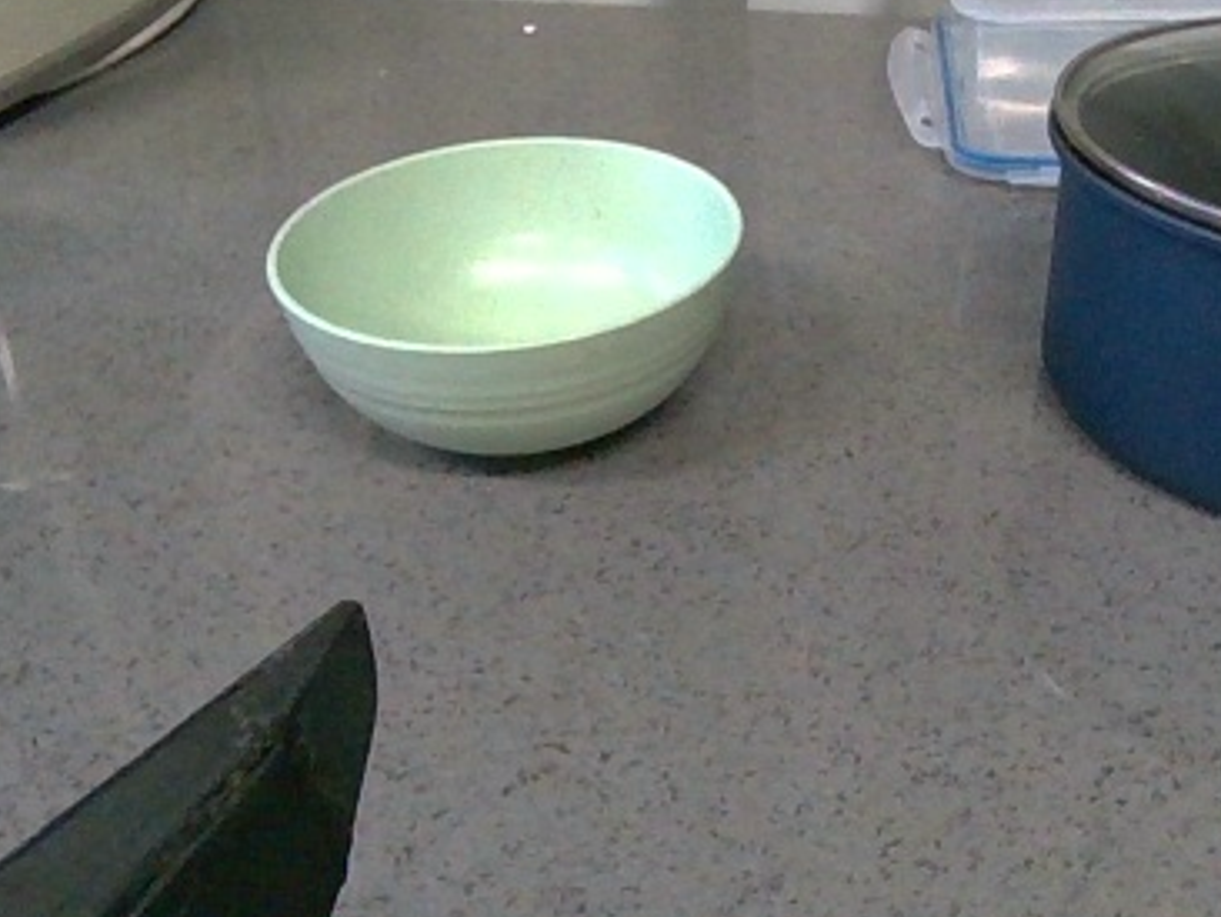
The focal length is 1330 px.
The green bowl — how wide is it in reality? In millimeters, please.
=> Roughly 111 mm
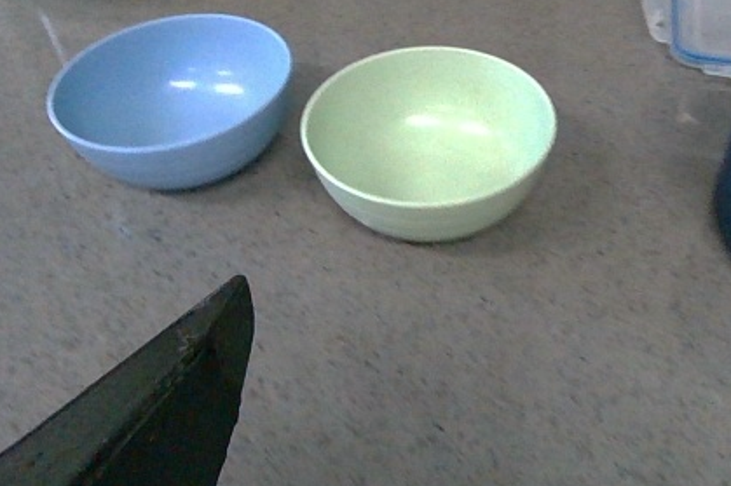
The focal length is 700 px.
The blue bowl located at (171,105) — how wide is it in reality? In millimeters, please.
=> Roughly 123 mm
